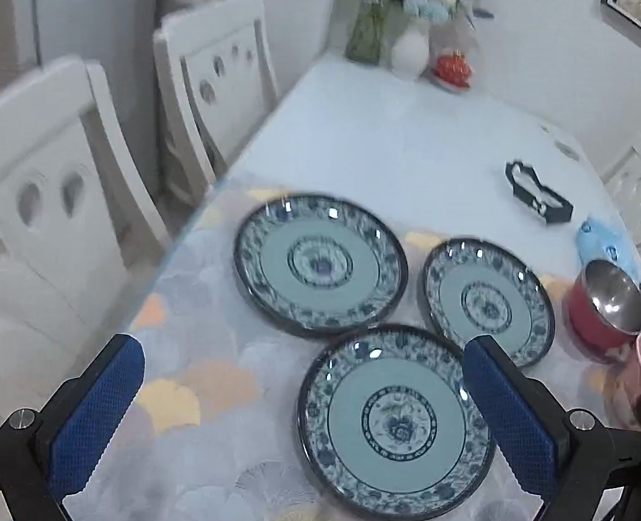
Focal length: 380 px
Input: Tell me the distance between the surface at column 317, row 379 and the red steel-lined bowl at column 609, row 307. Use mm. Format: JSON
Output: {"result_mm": 398}
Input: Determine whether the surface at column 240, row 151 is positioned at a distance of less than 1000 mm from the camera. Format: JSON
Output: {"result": true}
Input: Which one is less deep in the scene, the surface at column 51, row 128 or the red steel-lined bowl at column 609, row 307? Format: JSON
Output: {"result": "surface at column 51, row 128"}
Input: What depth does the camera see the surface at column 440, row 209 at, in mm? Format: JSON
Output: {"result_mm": 508}
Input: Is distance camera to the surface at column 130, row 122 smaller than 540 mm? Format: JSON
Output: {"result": false}
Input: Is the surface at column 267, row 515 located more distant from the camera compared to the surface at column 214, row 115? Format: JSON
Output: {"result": false}
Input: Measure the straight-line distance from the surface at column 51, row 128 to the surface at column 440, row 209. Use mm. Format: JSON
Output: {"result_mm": 487}
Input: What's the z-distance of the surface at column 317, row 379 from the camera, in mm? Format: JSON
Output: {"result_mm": 290}
